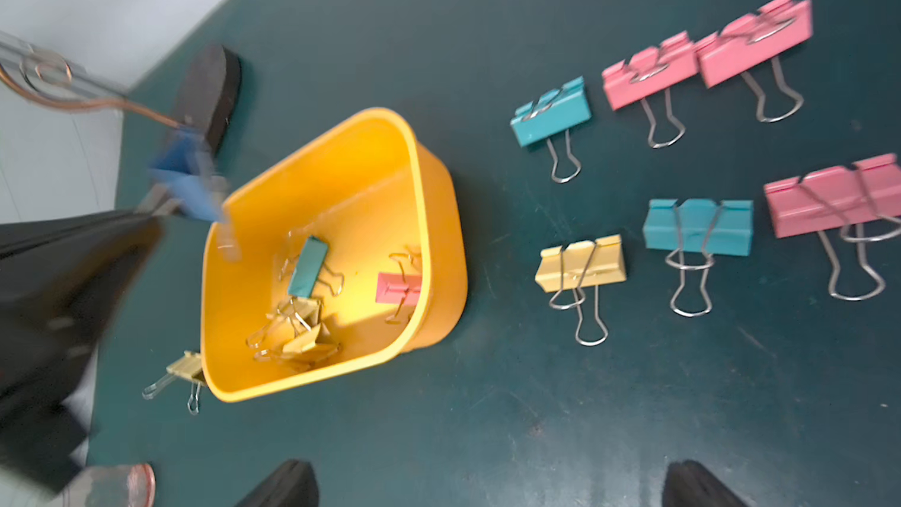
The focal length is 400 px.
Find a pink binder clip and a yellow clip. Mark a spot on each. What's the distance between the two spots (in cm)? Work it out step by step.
Pink binder clip: at (661, 67), depth ≈ 23.7 cm
Yellow clip: at (606, 268), depth ≈ 22.9 cm
Offset across the image ≈ 11.6 cm
Depth offset = 23.7 − 22.9 = 0.8 cm
Total distance = √(offset across the image² + depth offset²) = √(11.6² + 0.8²) = 11.6 cm
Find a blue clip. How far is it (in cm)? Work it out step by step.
Position in the image: (732, 233)
Edge pixels: (697, 252), (699, 199)
Span in the image = √((699 − 697)² + (252 − 199)²) = 53 px
Actual span ≈ 2.9 cm
Distance from the camera = focal length × actual span / span in the image = 400 × 2.9 / 53 = 21.9 cm
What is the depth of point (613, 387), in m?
0.234
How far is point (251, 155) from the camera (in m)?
0.464
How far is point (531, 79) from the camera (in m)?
0.297
